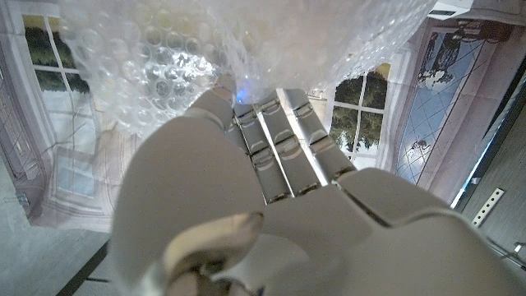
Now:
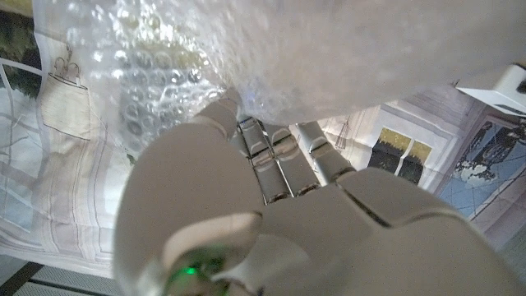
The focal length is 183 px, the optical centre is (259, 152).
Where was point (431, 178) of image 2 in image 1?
[398, 90]
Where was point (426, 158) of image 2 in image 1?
[387, 73]
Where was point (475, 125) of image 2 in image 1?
[424, 38]
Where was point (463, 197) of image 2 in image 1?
[433, 104]
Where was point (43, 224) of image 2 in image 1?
[102, 188]
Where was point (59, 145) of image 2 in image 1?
[107, 124]
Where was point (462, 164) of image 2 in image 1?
[423, 74]
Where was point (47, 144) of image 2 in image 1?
[98, 125]
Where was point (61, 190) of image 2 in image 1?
[112, 157]
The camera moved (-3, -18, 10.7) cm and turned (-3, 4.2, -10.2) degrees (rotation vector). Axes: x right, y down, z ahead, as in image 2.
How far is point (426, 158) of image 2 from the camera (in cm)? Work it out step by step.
Match in image 1: (387, 73)
Lens distortion: small, but non-square pixels can throw off triangulation
Estimated depth: about 42.5 cm
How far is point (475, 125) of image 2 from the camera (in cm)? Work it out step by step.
Match in image 1: (424, 38)
Lens distortion: small, but non-square pixels can throw off triangulation
Estimated depth: about 42.3 cm
